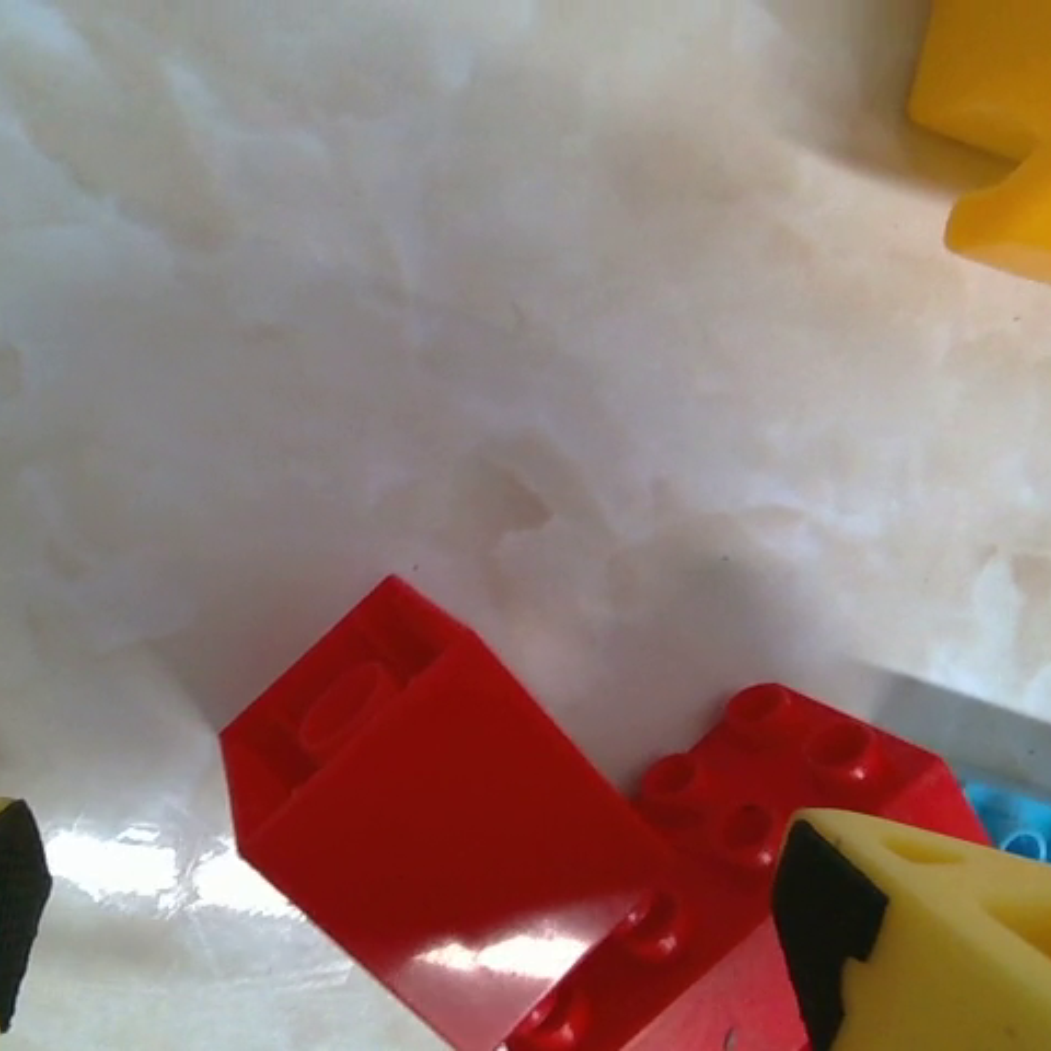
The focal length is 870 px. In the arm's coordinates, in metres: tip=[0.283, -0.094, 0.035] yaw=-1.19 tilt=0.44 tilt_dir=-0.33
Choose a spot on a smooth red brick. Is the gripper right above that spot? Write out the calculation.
Smooth red brick: at (439, 811)
Going straight down, the gripper lands at: (406, 847)
Gap right in the image ≈ 0.000 m
Gap up in the image ≈ 0.006 m
Image right, in the arm's axes = (cos(yaw), sin(yaw)) = (cos(-1.19), sin(-1.19)) = (0.372, -0.928)
Image up, in the arm's axes = (-sin(yaw), cos(yaw)) = (0.928, 0.372)
Move = gap right · image right + gap up · image up = 0.000 · (0.372, -0.928) + 0.006 · (0.928, 0.372) = (0.006, 0.002) m
Goal = tip + move = (0.283, -0.094) + (0.006, 0.002) = (0.289, -0.092) m
Length of the move = √(0.006² + 0.002²) = 0.006 m
Lined up (within 0.02 m)? 0.006 < 0.02, so yes
